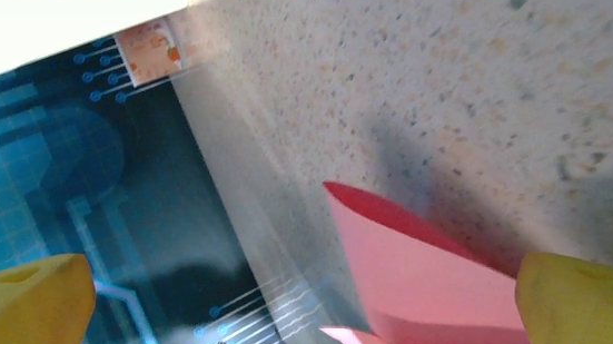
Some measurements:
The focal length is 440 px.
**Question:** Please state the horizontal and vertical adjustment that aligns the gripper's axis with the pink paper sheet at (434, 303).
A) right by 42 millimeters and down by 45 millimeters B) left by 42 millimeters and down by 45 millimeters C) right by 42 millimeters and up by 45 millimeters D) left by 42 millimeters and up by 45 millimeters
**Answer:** A

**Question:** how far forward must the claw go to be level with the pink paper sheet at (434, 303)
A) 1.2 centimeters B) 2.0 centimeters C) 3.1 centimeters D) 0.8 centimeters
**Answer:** C

